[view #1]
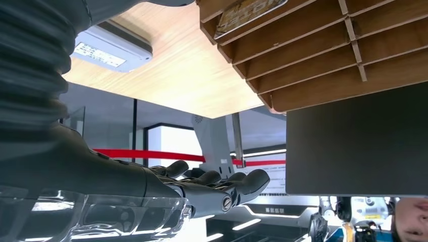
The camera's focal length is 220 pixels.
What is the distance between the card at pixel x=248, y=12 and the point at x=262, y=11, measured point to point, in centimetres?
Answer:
1.4 cm.
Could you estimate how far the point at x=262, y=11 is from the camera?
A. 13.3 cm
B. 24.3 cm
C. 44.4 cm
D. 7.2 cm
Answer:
A.
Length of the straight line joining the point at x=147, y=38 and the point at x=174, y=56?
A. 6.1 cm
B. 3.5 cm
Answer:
A.
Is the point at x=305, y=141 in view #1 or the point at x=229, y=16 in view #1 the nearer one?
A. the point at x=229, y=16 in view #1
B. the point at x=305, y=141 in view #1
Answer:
A.
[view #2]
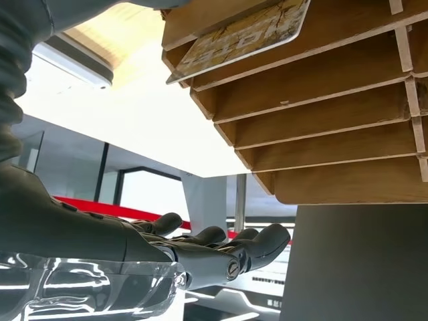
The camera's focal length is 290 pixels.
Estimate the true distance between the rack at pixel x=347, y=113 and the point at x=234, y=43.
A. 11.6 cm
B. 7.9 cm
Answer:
B.
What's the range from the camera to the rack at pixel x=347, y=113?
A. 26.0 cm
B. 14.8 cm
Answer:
B.
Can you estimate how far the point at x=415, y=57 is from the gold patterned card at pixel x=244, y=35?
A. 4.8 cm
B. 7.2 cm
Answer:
B.
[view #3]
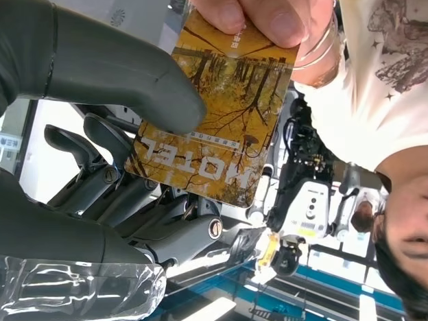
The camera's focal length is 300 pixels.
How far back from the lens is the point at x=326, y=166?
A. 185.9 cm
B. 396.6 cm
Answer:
A.
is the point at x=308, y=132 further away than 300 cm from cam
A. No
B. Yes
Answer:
A.
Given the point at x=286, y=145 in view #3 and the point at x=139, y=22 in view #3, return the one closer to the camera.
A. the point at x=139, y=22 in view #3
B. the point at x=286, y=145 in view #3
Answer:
A.
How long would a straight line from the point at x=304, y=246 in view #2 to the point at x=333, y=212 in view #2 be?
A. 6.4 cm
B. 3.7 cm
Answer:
B.
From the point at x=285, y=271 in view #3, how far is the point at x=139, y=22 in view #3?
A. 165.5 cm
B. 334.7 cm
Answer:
A.
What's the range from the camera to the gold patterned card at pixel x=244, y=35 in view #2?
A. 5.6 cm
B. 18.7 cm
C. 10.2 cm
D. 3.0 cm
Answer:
C.
